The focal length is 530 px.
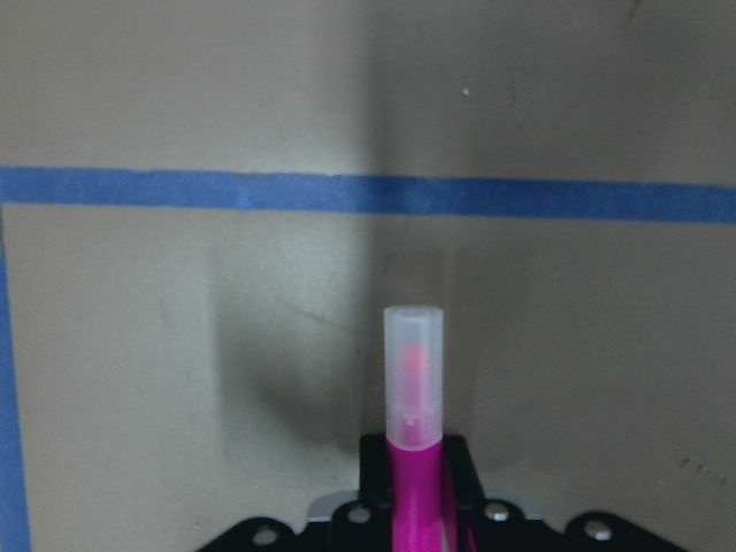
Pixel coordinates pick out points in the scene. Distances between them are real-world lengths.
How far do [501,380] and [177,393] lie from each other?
0.321 feet

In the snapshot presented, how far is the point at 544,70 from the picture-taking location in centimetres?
13.8

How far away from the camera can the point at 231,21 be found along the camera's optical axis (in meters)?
0.14

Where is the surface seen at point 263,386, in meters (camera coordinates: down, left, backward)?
(0.034, 0.033, -0.162)

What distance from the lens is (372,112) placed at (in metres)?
0.15

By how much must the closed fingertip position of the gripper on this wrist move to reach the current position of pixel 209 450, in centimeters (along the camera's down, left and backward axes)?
(-0.4, 6.3, -0.6)

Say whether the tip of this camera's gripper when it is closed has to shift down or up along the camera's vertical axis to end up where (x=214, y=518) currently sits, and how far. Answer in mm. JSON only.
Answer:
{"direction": "down", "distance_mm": 19}

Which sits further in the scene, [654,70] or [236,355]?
[236,355]

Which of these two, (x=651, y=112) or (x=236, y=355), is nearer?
(x=651, y=112)

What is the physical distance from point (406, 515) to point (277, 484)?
0.04m

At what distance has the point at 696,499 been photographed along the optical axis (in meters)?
0.16

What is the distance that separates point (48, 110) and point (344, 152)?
85mm

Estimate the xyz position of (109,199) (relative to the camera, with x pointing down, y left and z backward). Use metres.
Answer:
(-0.022, 0.076, -0.154)

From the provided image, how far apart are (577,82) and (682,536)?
0.14m

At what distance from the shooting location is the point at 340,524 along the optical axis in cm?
11.0

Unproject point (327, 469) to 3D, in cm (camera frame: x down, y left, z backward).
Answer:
(6.1, 1.4, -16.6)

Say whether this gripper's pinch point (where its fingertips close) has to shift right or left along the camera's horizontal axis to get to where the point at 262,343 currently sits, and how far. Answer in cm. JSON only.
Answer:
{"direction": "left", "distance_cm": 4.5}

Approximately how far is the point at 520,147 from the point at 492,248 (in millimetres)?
28

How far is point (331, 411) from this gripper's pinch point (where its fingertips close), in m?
0.03

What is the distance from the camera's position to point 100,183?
0.502 feet

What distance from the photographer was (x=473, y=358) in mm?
153

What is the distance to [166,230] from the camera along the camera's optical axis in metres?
0.15

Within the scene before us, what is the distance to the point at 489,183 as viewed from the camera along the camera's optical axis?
0.15 meters

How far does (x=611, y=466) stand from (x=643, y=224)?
0.234ft
